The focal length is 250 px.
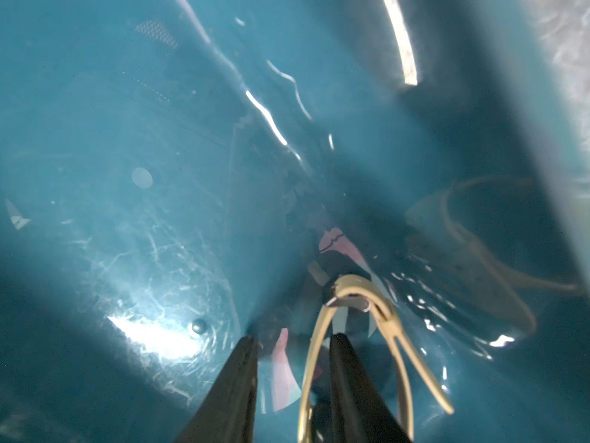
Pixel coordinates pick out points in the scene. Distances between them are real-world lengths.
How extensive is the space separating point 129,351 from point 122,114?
0.257ft

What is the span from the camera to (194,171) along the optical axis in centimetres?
8.0

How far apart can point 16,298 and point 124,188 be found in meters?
0.051

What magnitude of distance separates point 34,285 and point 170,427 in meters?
0.072

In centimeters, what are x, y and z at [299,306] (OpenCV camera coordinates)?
(0.2, 3.1, 9.8)

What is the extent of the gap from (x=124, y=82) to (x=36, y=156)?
0.034 m

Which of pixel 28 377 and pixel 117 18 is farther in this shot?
pixel 28 377

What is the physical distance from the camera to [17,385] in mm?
88

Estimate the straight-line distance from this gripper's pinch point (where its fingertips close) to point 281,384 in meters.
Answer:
0.017

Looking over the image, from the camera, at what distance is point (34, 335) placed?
86 millimetres

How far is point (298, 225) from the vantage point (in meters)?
0.090

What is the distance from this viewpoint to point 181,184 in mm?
81

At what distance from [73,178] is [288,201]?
68 millimetres

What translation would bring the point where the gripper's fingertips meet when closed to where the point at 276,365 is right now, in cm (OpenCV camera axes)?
(-0.7, 0.7, 0.6)

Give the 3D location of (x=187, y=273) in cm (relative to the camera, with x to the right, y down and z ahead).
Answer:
(-3.9, 1.7, 8.9)

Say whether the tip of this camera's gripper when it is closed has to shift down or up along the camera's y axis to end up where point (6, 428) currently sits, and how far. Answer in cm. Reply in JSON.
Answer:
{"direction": "down", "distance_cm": 2.0}

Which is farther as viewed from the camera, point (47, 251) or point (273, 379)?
point (273, 379)

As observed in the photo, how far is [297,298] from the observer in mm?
97

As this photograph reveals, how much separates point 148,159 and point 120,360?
0.071 meters

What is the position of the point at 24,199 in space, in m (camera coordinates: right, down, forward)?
(-0.084, -0.006, 0.075)

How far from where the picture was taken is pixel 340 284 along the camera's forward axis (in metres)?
0.087

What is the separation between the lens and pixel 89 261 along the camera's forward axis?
8.3 cm

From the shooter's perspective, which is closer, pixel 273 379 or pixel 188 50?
pixel 188 50

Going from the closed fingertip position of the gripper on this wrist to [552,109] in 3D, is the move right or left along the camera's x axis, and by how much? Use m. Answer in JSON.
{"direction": "right", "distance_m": 0.102}

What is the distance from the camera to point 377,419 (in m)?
0.063
